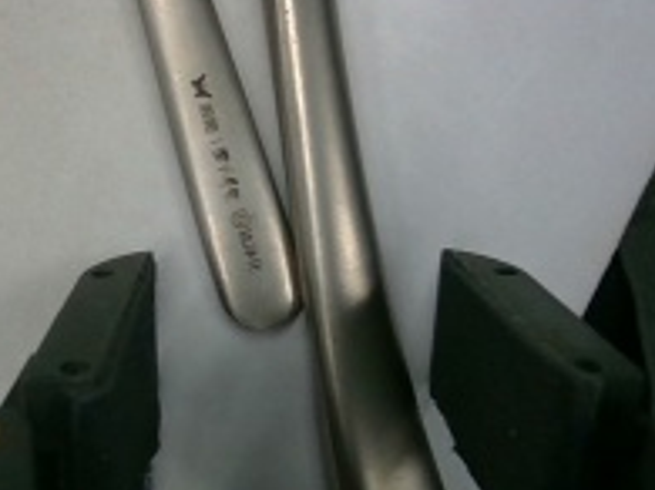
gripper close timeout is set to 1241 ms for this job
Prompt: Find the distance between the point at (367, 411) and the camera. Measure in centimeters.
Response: 11.0

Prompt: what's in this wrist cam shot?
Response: Two shiny metal utensil-like handles lie side by side on a pale surface, with dark gripper fingers on either side.

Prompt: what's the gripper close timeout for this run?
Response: The gripper close timeout is 1241 ms.

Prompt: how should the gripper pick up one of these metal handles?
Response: close gently across its narrow width

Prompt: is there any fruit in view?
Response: no, no fruit

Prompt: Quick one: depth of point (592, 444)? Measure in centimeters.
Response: 7.1

